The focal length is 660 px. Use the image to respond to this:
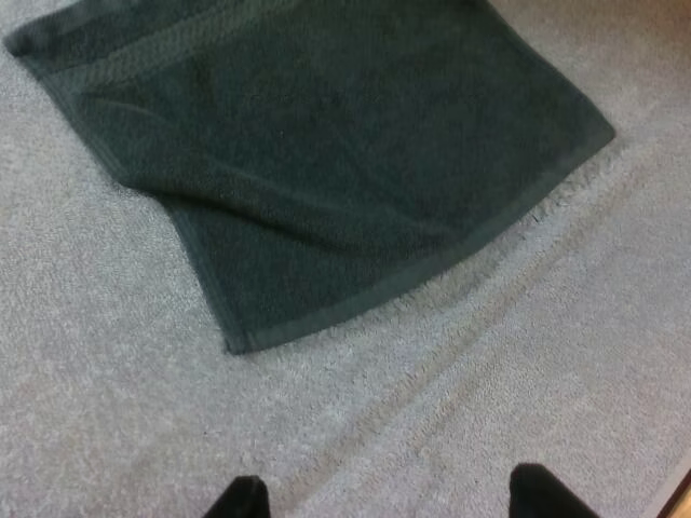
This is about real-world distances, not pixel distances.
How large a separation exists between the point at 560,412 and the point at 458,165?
5.66 inches

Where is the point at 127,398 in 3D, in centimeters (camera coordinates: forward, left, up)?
(31.4, 11.0, -6.1)

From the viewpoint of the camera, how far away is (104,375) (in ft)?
1.038

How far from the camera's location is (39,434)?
0.305m

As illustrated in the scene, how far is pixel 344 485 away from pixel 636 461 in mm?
148

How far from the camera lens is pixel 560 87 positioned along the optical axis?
15.92 inches

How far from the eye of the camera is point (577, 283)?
366 mm

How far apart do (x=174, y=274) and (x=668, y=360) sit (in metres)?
0.266

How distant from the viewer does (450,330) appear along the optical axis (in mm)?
345

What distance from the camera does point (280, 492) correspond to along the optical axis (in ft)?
1.009

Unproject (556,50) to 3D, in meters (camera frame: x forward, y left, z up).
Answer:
(0.419, -0.125, 0.139)

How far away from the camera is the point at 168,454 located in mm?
307

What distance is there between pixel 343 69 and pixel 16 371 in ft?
0.763

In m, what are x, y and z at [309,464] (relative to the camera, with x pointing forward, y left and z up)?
(0.314, 0.024, -0.093)

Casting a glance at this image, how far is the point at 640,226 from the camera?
38.5 centimetres

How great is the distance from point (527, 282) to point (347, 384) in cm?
11.5

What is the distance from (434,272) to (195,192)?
0.428ft

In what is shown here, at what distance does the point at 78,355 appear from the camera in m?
0.318

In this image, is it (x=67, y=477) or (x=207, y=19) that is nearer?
(x=67, y=477)
